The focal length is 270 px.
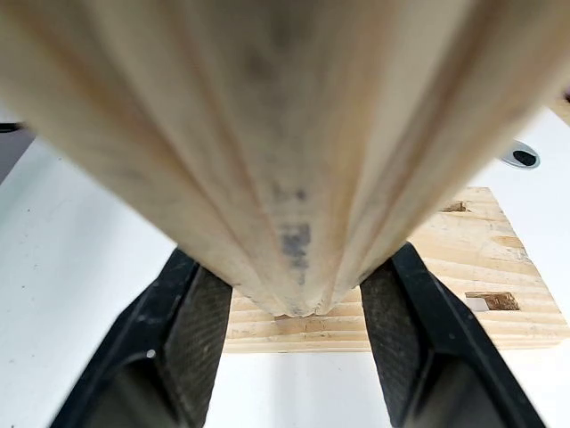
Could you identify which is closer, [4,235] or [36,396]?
[36,396]

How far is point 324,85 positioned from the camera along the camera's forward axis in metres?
0.036

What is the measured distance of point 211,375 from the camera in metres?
0.071

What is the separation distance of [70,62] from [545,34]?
0.056 meters

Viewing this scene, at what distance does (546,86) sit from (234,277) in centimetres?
7.0

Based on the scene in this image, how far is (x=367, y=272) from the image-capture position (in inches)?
2.95

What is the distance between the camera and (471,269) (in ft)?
0.599

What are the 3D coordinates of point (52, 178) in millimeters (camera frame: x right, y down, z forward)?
(-263, -49, 298)

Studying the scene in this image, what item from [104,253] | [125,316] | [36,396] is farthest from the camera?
[104,253]

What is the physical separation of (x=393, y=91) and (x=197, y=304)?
58 mm

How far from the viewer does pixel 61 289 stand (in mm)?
220

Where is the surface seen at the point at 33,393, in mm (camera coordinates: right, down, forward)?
(-171, 114, 177)

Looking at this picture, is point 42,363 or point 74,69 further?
point 42,363

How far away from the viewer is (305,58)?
3.4 cm

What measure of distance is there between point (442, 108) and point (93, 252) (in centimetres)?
28.4

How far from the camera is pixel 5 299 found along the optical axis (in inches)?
8.47

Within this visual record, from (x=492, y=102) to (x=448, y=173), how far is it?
1.3 centimetres

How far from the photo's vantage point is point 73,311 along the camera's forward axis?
210mm

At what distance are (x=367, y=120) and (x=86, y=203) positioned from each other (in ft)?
1.054

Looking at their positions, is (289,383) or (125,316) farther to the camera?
(289,383)

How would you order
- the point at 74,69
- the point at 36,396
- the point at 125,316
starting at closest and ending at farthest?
the point at 74,69, the point at 125,316, the point at 36,396

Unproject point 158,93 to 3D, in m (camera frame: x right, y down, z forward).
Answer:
(-0.017, -0.017, 0.035)

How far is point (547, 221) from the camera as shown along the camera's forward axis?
25.8 cm
